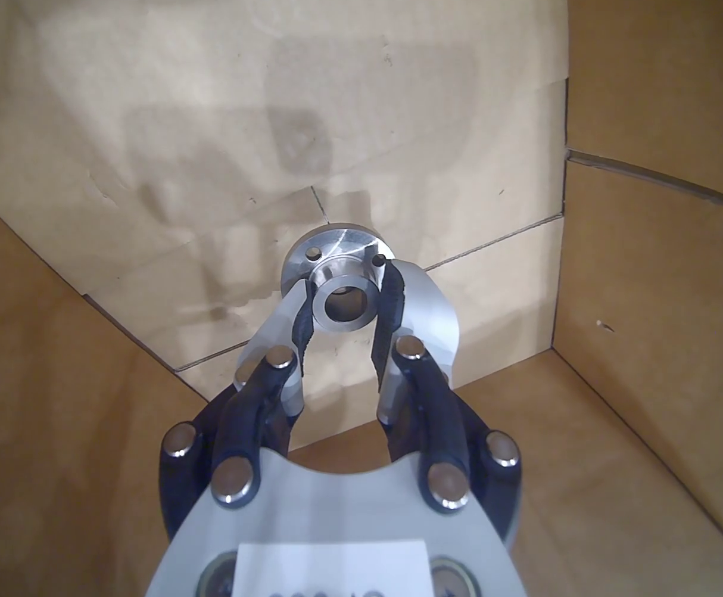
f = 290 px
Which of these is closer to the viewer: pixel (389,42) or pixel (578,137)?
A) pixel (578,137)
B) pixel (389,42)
B
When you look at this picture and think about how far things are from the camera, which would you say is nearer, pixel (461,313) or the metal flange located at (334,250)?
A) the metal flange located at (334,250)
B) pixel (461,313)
A
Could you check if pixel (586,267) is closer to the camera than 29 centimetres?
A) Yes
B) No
A
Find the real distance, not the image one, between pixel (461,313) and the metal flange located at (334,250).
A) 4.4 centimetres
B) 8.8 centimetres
B
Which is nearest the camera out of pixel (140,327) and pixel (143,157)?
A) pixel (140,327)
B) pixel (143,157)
B
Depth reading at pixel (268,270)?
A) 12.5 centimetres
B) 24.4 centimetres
A
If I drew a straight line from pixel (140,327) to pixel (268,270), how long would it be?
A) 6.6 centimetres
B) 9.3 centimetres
A
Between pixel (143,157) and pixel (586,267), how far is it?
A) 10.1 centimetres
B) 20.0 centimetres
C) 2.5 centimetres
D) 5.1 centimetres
B
